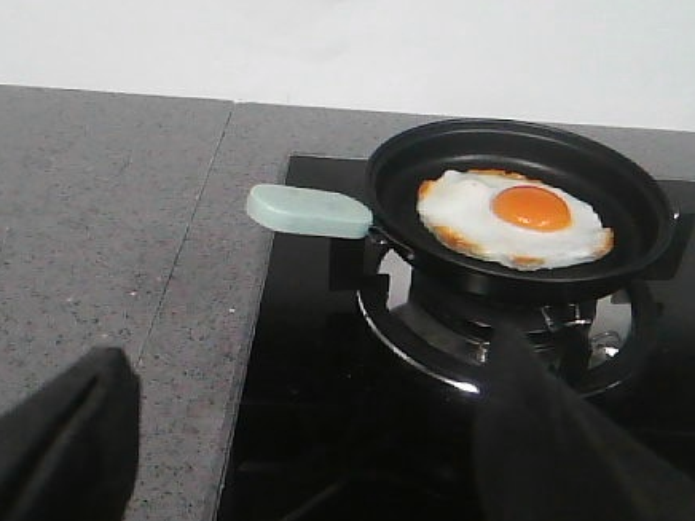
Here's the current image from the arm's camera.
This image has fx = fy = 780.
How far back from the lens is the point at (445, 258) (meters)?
The camera is 0.375 meters from the point at (445, 258).
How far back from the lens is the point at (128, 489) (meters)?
The camera is 0.114 meters from the point at (128, 489).
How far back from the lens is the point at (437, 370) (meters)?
The camera is 0.425 meters from the point at (437, 370).
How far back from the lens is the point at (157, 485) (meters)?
The camera is 0.370 meters from the point at (157, 485).
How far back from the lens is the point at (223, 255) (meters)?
The camera is 0.518 meters from the point at (223, 255).
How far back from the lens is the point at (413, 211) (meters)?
The camera is 0.438 meters from the point at (413, 211).
